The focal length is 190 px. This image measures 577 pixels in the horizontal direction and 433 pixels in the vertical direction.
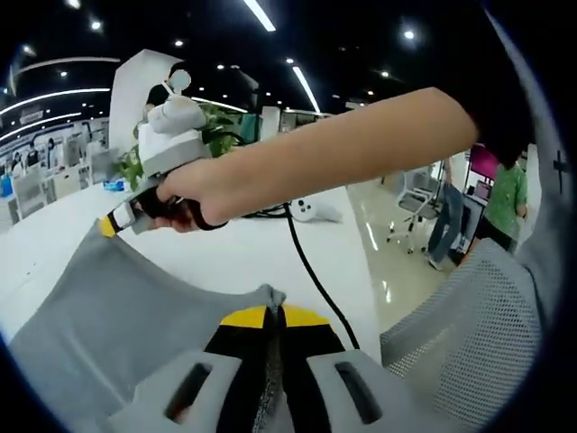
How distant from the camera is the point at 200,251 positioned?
315 millimetres

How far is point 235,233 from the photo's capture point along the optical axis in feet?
1.273

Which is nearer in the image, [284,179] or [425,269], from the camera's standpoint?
[284,179]

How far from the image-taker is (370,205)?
348.9 centimetres

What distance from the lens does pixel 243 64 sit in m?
3.075

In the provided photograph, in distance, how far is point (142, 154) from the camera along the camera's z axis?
14.1 cm

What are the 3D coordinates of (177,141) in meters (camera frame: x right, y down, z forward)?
(-0.097, -0.072, 0.147)

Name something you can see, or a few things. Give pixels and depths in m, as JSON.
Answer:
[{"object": "forearm", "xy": [343, 149], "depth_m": 0.121}, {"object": "white table", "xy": [234, 262], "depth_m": 0.301}]

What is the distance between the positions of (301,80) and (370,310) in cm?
502.0

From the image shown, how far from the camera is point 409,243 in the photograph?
2.075m

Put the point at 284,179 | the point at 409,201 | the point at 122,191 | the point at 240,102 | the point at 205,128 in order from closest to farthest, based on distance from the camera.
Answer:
the point at 284,179 < the point at 205,128 < the point at 122,191 < the point at 240,102 < the point at 409,201

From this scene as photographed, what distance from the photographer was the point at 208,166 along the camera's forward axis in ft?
0.448

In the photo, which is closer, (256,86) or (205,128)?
(205,128)

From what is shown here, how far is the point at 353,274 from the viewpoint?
300 millimetres

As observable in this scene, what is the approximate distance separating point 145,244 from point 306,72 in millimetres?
4686

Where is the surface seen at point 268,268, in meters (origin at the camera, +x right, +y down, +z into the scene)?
(-0.021, 0.078, 0.298)

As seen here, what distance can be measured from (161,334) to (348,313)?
0.754 feet

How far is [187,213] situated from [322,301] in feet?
0.671
